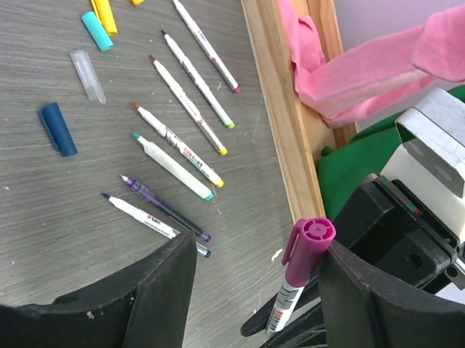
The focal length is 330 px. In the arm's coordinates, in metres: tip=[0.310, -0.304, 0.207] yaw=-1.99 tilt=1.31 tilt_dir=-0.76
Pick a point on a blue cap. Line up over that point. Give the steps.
Blue cap: at (51, 116)
Where the gripper would land: (71, 257)
Gap right in the picture ~ -0.037 m
Gap up in the picture ~ 0.104 m
Picture right, in the arm's axes = (cos(yaw), sin(yaw)) = (cos(-1.99), sin(-1.99)) = (-0.407, -0.913)
Picture up, in the arm's axes = (-sin(yaw), cos(yaw)) = (0.913, -0.407)
Move = gap right * picture right + gap up * picture up = -0.037 * (-0.407, -0.913) + 0.104 * (0.913, -0.407) = (0.110, -0.009) m
New position = tip + move = (0.310, -0.304) + (0.110, -0.009) = (0.420, -0.313) m
Distance to move = sqrt(0.110**2 + (-0.009)**2) = 0.110 m
Already lined up (within 0.02 m)? 0.110 >= 0.02, so no
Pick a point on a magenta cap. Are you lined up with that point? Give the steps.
Magenta cap: at (312, 235)
Where the gripper would land: (71, 257)
Gap right in the picture ~ -0.012 m, after correcting for the viewing angle (in raw pixels, the point is right of the landing spot)
Gap up in the picture ~ -0.003 m
Picture right, in the arm's axes = (cos(yaw), sin(yaw)) = (cos(-1.99), sin(-1.99)) = (-0.407, -0.913)
Picture up, in the arm's axes = (-sin(yaw), cos(yaw)) = (0.913, -0.407)
Move = gap right * picture right + gap up * picture up = -0.012 * (-0.407, -0.913) + (-0.003) * (0.913, -0.407) = (0.002, 0.012) m
New position = tip + move = (0.310, -0.304) + (0.002, 0.012) = (0.312, -0.292) m
Distance to move = sqrt(0.002**2 + 0.012**2) = 0.012 m
Lined up (within 0.02 m)? 0.012 < 0.02, so yes
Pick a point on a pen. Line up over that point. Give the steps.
Pen: at (151, 148)
Where the gripper would land: (71, 257)
Gap right in the picture ~ 0.053 m
Gap up in the picture ~ 0.110 m
Picture right, in the arm's axes = (cos(yaw), sin(yaw)) = (cos(-1.99), sin(-1.99)) = (-0.407, -0.913)
Picture up, in the arm's axes = (-sin(yaw), cos(yaw)) = (0.913, -0.407)
Move = gap right * picture right + gap up * picture up = 0.053 * (-0.407, -0.913) + 0.110 * (0.913, -0.407) = (0.079, -0.093) m
New position = tip + move = (0.310, -0.304) + (0.079, -0.093) = (0.389, -0.397) m
Distance to move = sqrt(0.079**2 + (-0.093)**2) = 0.122 m
Already lined up (within 0.02 m)? 0.122 >= 0.02, so no
